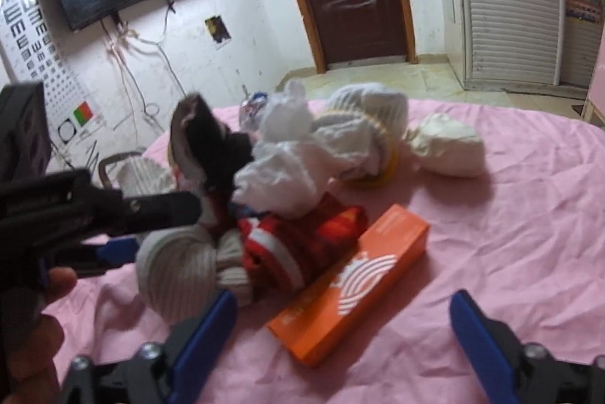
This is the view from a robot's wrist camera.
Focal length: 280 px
Operator: In camera-relative terms, what left/right, up/down and forward/back movement carries the orange box at <351, 288> to the position of the red striped sock at <300, 242>?
1) left: 2 cm; up: 2 cm; forward: 1 cm 2) right: 2 cm; up: 2 cm; forward: 1 cm
Robot: 1
Operator: Estimate the width of the orange box at <351, 288>: is it above 6 cm?
1) Yes 2) No
Robot: 2
